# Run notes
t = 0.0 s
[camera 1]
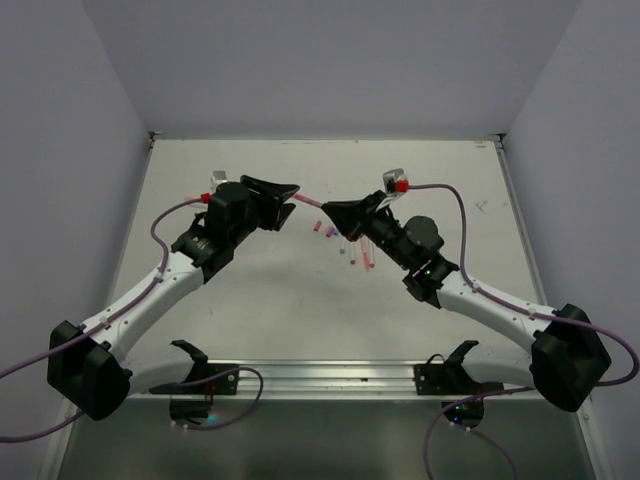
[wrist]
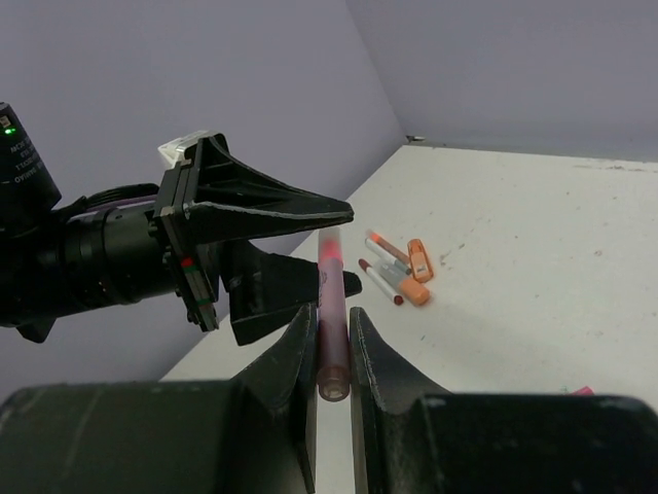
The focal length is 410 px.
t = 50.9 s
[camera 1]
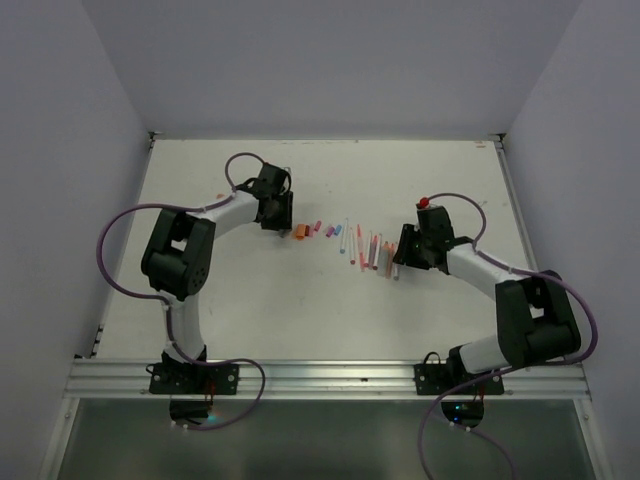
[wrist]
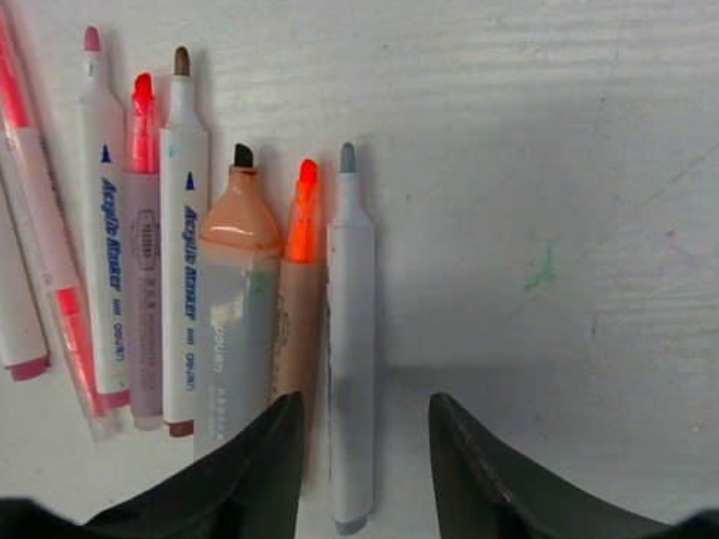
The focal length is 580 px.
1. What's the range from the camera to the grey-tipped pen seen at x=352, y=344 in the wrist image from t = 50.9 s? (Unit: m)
0.160 m.
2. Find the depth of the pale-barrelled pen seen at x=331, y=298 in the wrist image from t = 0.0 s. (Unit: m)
0.152 m.
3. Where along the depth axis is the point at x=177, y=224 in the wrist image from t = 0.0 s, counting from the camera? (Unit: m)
0.189 m.
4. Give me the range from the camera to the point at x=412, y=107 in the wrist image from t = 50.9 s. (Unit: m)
0.145 m.
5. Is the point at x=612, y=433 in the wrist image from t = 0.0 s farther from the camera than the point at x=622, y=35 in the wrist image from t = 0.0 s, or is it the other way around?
The point at x=622, y=35 in the wrist image from t = 0.0 s.
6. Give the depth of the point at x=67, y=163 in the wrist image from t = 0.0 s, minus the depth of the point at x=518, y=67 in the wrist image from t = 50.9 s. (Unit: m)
0.435 m.
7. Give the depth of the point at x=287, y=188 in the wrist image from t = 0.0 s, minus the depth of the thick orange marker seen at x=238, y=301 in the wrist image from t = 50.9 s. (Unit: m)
0.065 m.
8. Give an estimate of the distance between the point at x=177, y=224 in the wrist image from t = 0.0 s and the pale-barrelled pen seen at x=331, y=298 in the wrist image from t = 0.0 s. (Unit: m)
0.088 m.
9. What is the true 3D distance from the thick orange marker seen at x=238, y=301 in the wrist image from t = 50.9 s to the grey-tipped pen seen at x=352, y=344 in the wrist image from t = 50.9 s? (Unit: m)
0.033 m.
